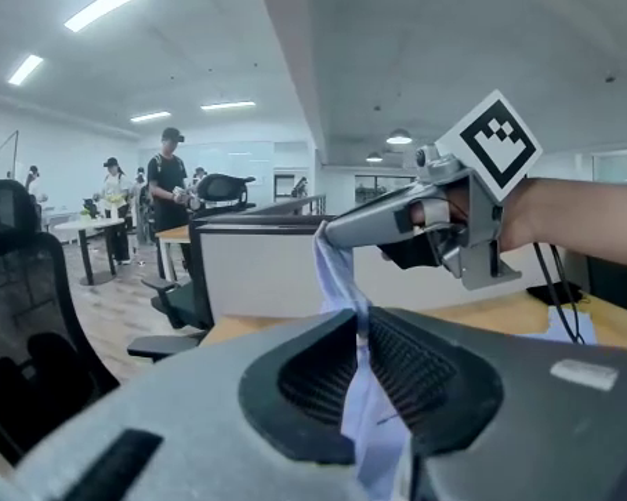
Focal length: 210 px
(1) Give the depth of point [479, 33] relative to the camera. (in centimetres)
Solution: Its depth is about 131.0 cm.
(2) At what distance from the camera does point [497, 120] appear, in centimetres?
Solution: It's 9.7 cm away.
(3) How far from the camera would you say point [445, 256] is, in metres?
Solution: Looks like 0.156 m.
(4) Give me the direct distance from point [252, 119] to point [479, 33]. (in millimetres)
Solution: Best guess: 5082 mm.
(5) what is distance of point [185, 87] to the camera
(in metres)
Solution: Approximately 3.788 m.
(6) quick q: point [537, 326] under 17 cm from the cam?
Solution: No.
